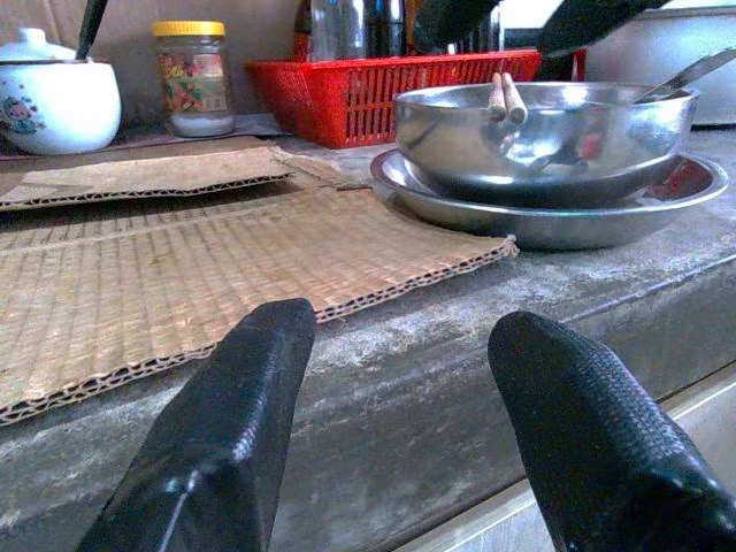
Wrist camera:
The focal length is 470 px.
What depth does the camera see pixel column 596, row 119 at? Answer: About 17.7 centimeters
Which one is closer to the lens, pixel column 297, row 100 or the steel plate seen at column 552, row 212, in this image? Answer: The steel plate seen at column 552, row 212
Pixel column 307, row 514 nearer to the lens than pixel column 674, row 183? Reply YES or NO. Answer: YES
Between pixel column 492, row 175 and pixel column 297, row 100, what's the distance? Answer: About 34.3 centimeters
Depth of pixel column 27, row 350 from the viewer? Answer: About 14.4 centimeters
More than 20 centimeters between the camera and pixel column 44, row 100? Reply YES or NO. Answer: YES
Depth of pixel column 492, row 175 from the viewer? Answer: About 19.6 centimeters
